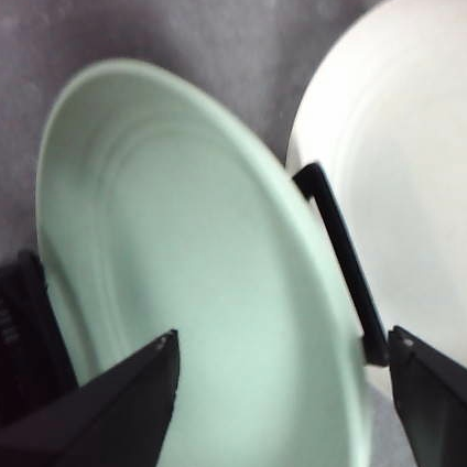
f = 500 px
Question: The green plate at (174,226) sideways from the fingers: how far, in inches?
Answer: 1.7 in left

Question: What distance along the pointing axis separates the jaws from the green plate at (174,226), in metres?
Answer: 0.073 m

